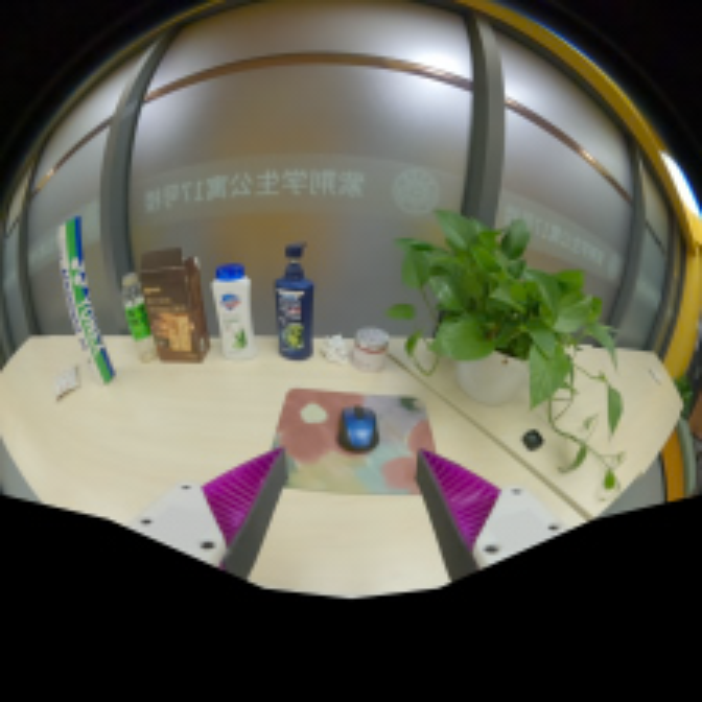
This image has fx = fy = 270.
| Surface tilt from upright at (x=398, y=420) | 90° |
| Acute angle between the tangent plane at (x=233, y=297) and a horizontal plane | 89° |
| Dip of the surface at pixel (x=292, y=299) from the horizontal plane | 88° |
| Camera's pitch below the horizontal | 34° |
